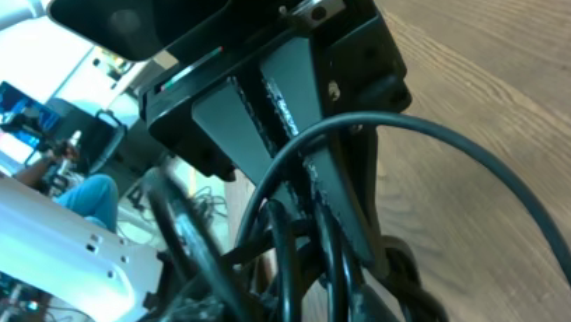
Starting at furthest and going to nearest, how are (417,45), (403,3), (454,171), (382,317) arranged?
1. (403,3)
2. (417,45)
3. (454,171)
4. (382,317)

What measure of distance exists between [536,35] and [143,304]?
0.475 meters

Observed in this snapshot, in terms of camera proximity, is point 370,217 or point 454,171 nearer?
point 370,217

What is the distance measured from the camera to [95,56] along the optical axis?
3.782 m

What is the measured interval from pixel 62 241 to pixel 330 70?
11.30 inches

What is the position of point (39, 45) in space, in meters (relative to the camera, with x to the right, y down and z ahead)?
(-1.926, -0.910, 3.592)

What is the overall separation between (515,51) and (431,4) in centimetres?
22.5

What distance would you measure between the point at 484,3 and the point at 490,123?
0.216m

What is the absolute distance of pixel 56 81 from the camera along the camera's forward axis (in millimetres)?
3671

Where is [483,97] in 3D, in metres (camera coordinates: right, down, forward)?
(0.216, -0.069, 0.482)

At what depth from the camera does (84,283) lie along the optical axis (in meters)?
0.371

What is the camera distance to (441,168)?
18.50 inches

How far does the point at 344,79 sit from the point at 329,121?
0.169ft

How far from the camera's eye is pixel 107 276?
377 mm

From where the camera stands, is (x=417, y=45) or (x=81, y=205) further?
(x=81, y=205)

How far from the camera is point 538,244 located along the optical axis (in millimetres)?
349

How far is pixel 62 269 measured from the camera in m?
0.362

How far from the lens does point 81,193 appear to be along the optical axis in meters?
2.102

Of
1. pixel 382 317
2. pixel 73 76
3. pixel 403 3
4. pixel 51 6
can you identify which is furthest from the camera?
pixel 73 76

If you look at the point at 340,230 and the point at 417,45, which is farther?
the point at 417,45

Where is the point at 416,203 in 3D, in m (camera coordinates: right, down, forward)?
(0.137, 0.044, 0.469)

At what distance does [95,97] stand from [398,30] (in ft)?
11.826

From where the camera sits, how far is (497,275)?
1.180 feet
